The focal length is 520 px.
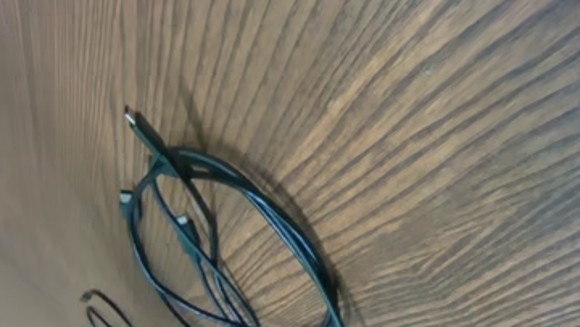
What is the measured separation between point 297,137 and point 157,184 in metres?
0.170

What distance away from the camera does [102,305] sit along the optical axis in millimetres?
728

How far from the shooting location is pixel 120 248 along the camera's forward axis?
1.697 ft

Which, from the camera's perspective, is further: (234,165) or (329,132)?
(234,165)

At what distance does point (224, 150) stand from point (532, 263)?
166 mm

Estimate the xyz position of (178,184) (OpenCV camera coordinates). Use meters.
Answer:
(-0.073, 0.014, 0.347)

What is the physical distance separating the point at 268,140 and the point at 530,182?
0.410 ft

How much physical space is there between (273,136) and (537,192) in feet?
0.402

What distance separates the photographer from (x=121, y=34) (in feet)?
0.977

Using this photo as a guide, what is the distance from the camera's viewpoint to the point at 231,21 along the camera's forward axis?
8.92 inches

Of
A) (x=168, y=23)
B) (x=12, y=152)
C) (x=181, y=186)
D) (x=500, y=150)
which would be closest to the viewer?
(x=500, y=150)

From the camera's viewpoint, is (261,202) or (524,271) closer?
(524,271)

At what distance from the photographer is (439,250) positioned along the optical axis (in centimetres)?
20.7

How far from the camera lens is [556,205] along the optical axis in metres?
0.160

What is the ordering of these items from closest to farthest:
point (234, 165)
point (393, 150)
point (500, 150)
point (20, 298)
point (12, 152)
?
1. point (500, 150)
2. point (393, 150)
3. point (234, 165)
4. point (12, 152)
5. point (20, 298)

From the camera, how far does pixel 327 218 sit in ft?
0.818

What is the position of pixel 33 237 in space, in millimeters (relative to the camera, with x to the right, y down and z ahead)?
(-394, 115, 816)

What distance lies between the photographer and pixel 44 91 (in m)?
0.432

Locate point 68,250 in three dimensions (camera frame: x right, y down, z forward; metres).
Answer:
(-0.287, 0.114, 0.685)

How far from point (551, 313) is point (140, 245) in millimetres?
363

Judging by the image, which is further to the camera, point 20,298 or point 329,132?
point 20,298

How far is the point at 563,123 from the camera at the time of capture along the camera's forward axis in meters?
0.146

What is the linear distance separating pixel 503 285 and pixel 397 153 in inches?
2.55
